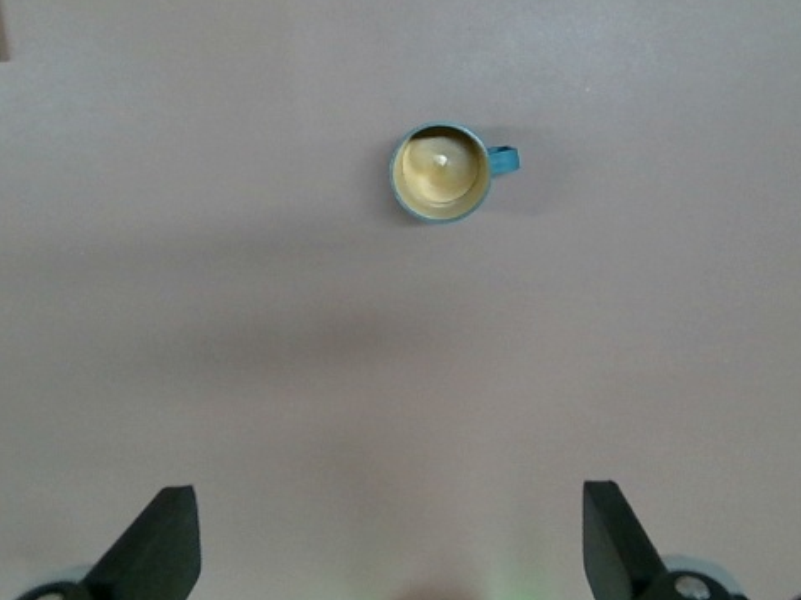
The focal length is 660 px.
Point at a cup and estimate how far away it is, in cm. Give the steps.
Location: (442, 169)
Endpoints: (403, 207), (477, 136)
Span in the image = sqrt((477 - 403)^2 + (207 - 136)^2) = 103 px
Actual span: about 9.3 cm
Depth = focal length * actual span / span in the image = 660 * 9.3 / 103 = 59.6 cm
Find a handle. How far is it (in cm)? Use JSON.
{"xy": [503, 157], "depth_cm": 58.4}
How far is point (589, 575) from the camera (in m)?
0.144
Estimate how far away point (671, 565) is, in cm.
69.7
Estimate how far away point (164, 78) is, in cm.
60.8
